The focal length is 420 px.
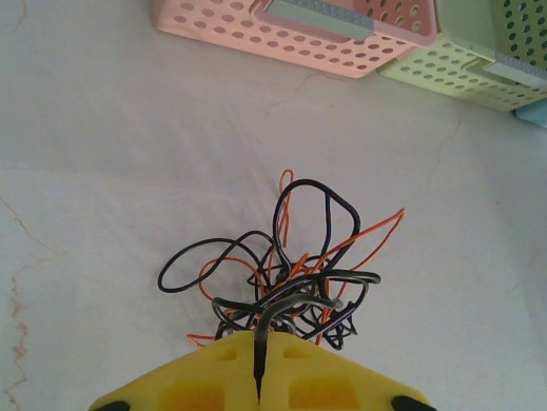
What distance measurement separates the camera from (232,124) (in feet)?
1.026

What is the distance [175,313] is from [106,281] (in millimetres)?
48

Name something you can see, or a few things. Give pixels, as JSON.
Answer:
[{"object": "cables", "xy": [286, 266]}]

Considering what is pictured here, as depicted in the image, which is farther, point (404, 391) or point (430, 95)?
point (430, 95)

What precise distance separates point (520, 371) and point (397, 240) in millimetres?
188

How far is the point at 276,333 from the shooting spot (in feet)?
0.292

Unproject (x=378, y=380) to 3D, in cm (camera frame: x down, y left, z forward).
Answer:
(3.0, -1.8, 7.1)

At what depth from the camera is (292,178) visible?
327 mm

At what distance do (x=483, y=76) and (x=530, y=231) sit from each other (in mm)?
188

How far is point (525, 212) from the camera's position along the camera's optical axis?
1.534ft

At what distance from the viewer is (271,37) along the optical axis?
303mm

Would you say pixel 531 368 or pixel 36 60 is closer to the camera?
pixel 36 60

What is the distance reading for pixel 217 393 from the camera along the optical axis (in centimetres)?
7.1

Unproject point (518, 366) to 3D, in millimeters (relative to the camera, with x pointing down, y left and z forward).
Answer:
(155, -236, 410)

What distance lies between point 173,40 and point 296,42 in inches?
3.63

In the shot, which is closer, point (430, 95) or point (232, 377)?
point (232, 377)

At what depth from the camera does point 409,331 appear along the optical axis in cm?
35.4

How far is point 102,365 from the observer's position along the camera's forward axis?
0.783 ft
